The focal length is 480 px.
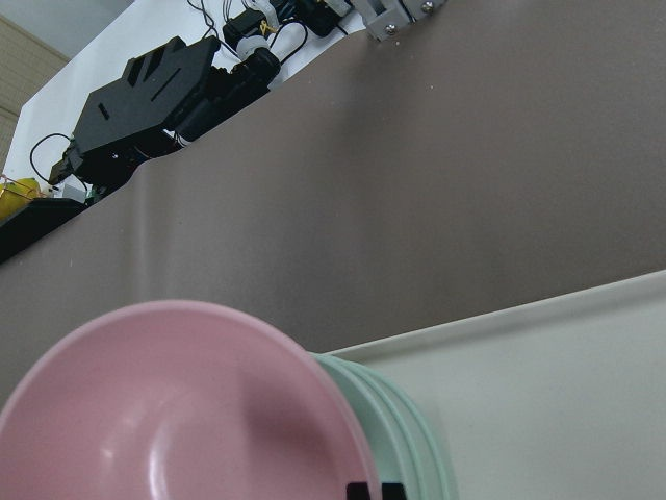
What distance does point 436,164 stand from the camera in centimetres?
33.8

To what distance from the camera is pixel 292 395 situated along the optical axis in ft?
0.607

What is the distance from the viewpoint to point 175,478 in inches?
7.90

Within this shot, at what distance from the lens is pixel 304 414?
0.604 feet

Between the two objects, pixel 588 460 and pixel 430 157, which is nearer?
pixel 588 460

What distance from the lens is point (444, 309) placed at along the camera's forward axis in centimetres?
29.9

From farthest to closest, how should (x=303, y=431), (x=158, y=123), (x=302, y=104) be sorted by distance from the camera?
(x=158, y=123) → (x=302, y=104) → (x=303, y=431)

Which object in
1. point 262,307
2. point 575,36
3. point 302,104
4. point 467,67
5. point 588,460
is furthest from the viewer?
point 302,104

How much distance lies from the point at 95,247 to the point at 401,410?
1.635 feet

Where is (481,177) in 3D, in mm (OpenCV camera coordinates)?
(96, -46, 315)

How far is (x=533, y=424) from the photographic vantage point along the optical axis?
247mm

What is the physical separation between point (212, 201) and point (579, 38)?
0.338m

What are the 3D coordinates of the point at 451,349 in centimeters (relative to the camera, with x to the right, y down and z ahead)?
(6.9, 6.0, 28.5)

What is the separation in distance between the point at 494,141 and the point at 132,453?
27.2 cm

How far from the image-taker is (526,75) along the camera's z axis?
0.320 metres

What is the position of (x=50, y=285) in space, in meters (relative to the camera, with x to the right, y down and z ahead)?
(-0.371, 0.049, 0.628)

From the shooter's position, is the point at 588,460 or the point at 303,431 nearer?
the point at 303,431

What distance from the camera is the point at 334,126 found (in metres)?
0.411

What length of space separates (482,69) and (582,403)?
0.230 metres

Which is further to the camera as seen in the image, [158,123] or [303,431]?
[158,123]

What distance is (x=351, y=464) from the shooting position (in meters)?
0.169

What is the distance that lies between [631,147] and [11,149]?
1.512m

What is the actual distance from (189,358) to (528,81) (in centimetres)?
27.2
